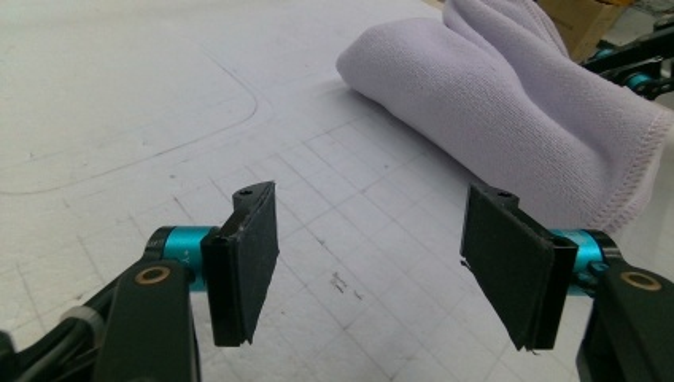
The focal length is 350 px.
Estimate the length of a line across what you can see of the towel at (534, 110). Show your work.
Actual span ≈ 17.2 cm
Edge pixels: (407, 19), (650, 193)
Apparent span = √((650 − 407)² + (193 − 19)²) = 299 px
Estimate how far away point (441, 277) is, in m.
0.158
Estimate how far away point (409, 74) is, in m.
0.208
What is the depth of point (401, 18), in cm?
39.5
